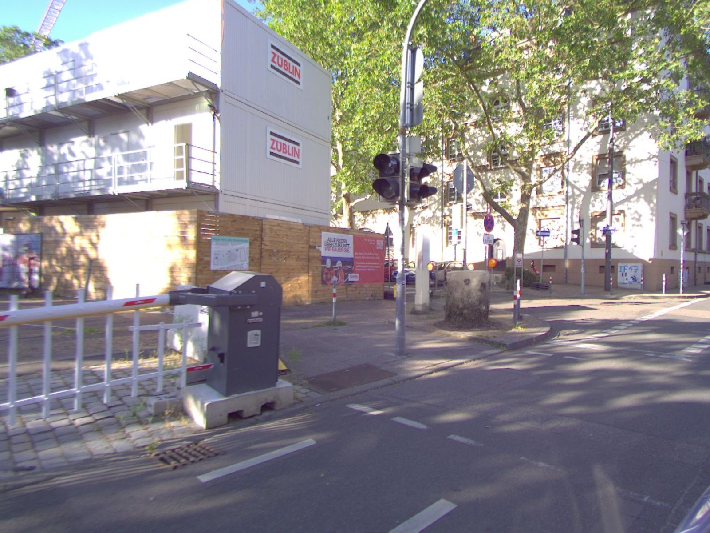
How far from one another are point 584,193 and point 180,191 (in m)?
22.4

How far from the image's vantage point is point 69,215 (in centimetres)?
1440

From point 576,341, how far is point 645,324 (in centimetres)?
359

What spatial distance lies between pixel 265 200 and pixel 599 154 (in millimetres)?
20166

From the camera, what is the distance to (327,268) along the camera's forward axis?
14.9 meters

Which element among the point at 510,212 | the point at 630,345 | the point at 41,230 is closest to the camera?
the point at 630,345

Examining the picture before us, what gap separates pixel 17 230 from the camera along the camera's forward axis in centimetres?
1567

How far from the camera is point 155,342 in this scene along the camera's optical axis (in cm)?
756

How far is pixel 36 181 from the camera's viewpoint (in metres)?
17.4

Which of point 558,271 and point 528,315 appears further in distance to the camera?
point 558,271

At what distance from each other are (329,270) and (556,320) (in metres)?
7.23

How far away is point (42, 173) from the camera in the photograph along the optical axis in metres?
17.2

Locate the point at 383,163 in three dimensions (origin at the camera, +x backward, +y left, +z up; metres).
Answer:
(-7.17, -0.47, 1.62)

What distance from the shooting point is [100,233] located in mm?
13623

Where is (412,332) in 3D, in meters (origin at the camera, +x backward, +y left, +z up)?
(-9.25, -1.21, -1.32)

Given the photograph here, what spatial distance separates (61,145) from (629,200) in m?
26.7

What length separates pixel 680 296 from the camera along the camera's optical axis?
64.6 feet

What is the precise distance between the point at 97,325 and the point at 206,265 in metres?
2.81

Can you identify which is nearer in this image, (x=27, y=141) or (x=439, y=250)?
(x=27, y=141)

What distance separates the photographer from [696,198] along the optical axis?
91.6ft

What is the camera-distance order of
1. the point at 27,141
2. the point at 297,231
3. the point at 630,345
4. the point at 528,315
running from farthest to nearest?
the point at 27,141, the point at 297,231, the point at 528,315, the point at 630,345

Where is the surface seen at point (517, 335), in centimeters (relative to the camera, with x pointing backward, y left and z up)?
(-877, -328, -133)

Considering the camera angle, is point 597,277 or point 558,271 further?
point 558,271
